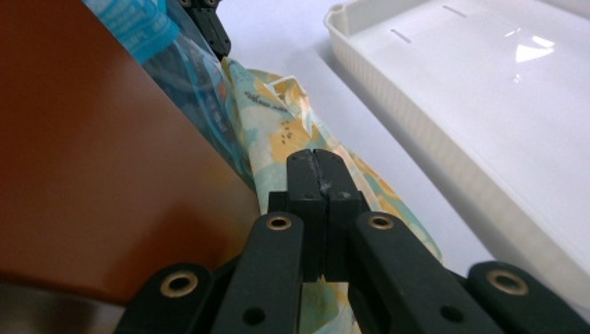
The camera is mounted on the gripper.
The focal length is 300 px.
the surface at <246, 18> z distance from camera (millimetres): 436
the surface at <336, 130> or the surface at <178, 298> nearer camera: surface at <178, 298>
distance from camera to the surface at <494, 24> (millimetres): 290
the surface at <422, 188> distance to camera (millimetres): 209
